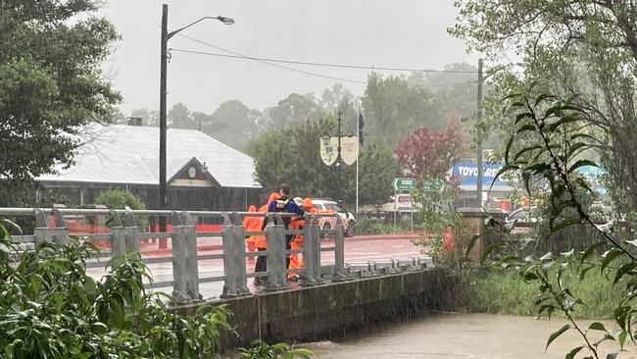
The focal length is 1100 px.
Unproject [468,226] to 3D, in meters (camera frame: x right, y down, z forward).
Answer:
(3.13, 0.97, 22.88)

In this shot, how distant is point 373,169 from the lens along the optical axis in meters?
59.4

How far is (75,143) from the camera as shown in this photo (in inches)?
1108

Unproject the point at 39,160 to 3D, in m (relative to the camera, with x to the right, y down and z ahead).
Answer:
(-6.83, -0.47, 26.91)

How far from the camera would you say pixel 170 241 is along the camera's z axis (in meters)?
12.9

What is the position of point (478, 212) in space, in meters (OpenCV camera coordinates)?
(3.40, 0.70, 23.28)

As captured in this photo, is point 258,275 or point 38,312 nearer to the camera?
point 38,312

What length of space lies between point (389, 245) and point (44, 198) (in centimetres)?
991

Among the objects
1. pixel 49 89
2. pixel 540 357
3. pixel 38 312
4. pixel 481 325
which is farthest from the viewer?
pixel 49 89

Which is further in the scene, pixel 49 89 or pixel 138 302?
pixel 49 89

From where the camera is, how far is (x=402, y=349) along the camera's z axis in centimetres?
1645

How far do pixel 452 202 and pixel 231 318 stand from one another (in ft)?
35.2

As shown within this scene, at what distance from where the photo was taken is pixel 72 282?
3627mm

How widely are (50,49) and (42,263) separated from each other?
78.0 feet

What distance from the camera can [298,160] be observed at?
191 feet

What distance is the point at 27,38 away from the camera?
2652 centimetres

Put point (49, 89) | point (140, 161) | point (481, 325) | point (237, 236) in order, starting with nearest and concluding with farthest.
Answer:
point (237, 236), point (481, 325), point (49, 89), point (140, 161)

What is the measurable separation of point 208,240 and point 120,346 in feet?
36.5

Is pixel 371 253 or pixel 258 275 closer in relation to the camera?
pixel 258 275

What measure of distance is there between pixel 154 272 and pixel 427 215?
10597mm

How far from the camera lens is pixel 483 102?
23.8 m

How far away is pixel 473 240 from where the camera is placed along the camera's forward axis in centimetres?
333

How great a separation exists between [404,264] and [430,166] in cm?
5614
